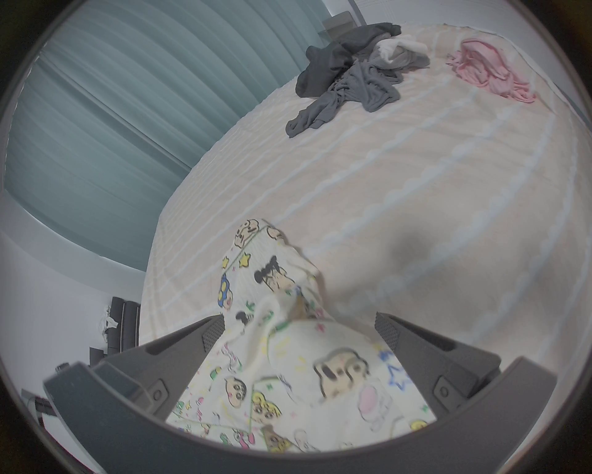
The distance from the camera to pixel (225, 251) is 11.4 in.
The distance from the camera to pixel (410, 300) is 4.6 in.
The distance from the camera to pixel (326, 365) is 3.9 in.
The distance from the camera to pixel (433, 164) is 5.6 in.
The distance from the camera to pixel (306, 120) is 12.2 in.
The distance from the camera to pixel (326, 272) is 6.6 in.
